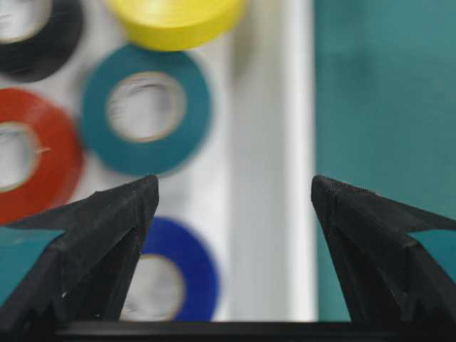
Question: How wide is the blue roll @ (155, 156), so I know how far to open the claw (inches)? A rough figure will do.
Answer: ~3 in.

